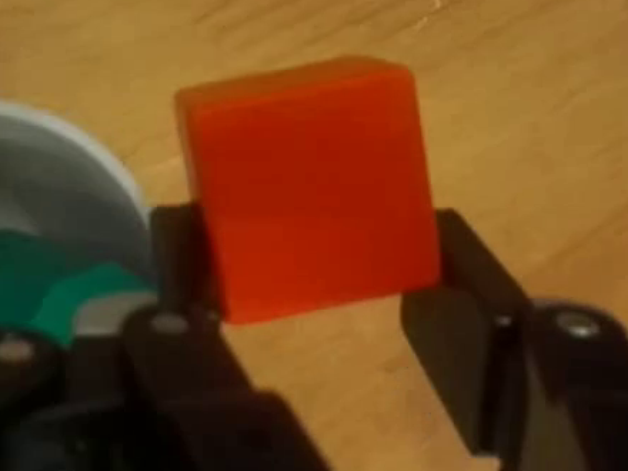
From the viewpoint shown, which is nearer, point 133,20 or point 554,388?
point 554,388

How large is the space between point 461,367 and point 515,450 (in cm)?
1.7

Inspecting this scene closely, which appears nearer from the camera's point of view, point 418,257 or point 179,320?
point 179,320

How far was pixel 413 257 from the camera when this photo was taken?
15.6 centimetres

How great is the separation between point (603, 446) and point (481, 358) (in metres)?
0.04

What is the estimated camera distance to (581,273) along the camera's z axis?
1.246 ft

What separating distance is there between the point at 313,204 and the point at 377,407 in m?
0.19

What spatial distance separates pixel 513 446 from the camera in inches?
5.39

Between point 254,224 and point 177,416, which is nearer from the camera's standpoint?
point 177,416

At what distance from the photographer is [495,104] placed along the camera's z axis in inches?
13.98

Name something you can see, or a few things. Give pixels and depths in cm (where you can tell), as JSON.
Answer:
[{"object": "grey measuring cup", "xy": [19, 164]}, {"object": "orange-red cube", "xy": [309, 189], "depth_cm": 15.1}]

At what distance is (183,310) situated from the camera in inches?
5.09

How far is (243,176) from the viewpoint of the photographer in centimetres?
15.0

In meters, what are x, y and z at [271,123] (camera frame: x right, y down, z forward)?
(-0.006, -0.016, 0.149)

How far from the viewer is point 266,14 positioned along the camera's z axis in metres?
0.30

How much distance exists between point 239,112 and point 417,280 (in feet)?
0.12

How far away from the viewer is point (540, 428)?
119mm

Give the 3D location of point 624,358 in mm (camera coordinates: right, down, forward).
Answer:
(35, 14, 130)
